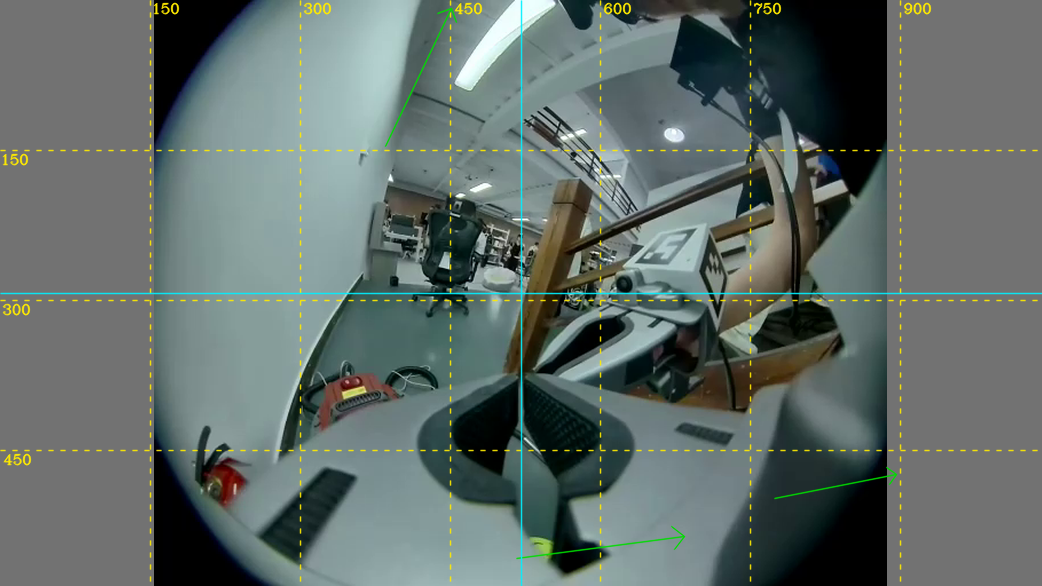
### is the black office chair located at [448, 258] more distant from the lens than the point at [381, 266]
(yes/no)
no

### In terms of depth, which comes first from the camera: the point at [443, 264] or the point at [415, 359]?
the point at [415, 359]

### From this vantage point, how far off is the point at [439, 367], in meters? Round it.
1.0 m

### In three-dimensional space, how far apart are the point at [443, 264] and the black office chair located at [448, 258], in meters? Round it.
0.1 m

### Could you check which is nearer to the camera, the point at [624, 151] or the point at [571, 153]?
the point at [571, 153]

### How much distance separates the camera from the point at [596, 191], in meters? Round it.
3.5 m

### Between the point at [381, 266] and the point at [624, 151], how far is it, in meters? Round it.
6.4 m

